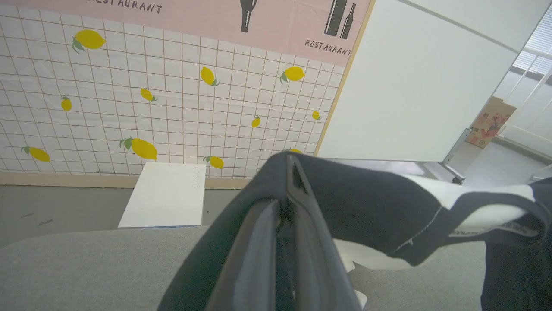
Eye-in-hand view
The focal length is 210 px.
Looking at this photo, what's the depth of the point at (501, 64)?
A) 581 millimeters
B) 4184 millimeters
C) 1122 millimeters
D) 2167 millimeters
C)
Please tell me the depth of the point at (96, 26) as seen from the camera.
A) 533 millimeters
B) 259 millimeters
A)
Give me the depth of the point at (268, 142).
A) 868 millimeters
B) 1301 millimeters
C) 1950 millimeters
A)
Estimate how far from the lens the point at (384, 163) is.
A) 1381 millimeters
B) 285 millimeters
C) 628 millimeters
A)
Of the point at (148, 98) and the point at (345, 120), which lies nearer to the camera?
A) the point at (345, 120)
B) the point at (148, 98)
B)
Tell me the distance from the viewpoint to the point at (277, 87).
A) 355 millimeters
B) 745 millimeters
B)
